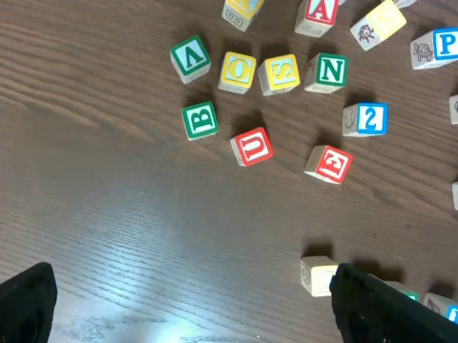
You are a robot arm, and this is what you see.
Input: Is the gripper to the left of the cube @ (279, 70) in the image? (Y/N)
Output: Y
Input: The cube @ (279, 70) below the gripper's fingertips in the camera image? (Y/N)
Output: N.
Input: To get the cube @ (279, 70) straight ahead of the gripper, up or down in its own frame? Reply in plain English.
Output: In the gripper's frame, the vertical direction toward the cube @ (279, 70) is up.
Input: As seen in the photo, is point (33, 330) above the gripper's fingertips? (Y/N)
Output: N.
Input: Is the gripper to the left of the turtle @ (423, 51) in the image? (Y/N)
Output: Y
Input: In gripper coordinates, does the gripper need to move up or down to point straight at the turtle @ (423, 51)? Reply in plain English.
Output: In gripper coordinates, the vertical direction toward the turtle @ (423, 51) is up.
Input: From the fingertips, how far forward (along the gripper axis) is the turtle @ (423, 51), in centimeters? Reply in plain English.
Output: The forward offset of the turtle @ (423, 51) from the gripper's fingertips along the tool axis is 26.4 centimeters.
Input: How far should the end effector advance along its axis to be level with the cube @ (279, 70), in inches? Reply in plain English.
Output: The fingertips would come level with the cube @ (279, 70) after a forward move of 9.4 inches.
